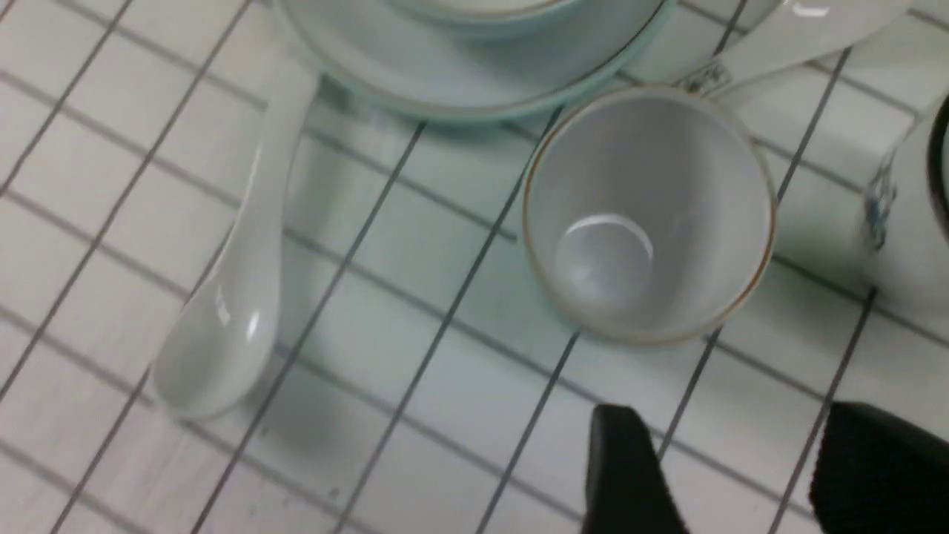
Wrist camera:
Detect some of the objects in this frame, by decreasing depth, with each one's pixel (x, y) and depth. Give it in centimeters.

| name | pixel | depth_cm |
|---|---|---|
| white ceramic spoon | [795, 32] | 26.9 |
| light green plate | [395, 61] | 26.8 |
| white ceramic spoon | [222, 341] | 26.1 |
| white cup | [649, 215] | 25.2 |
| white cup | [904, 233] | 20.6 |

